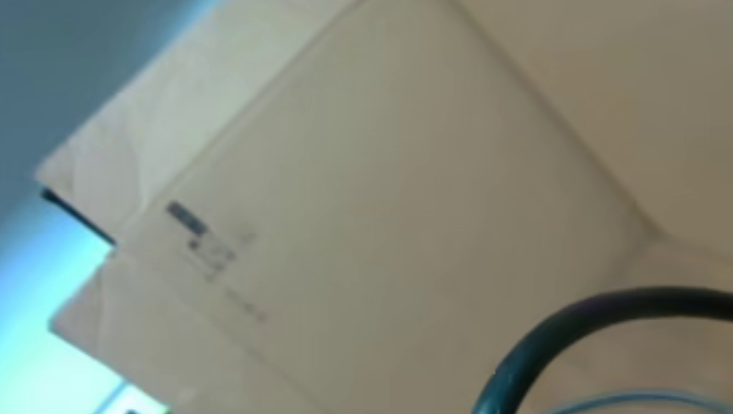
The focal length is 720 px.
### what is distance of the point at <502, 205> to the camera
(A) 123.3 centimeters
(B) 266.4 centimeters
A

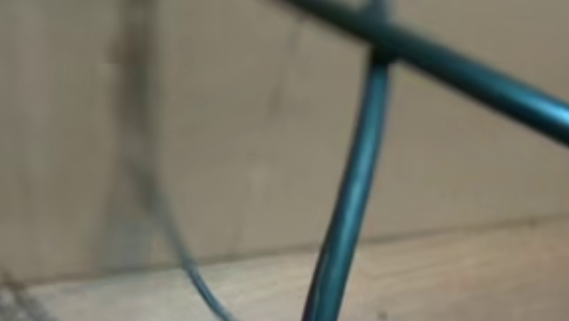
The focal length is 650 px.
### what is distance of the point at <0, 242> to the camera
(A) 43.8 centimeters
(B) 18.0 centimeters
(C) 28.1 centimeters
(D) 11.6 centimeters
A

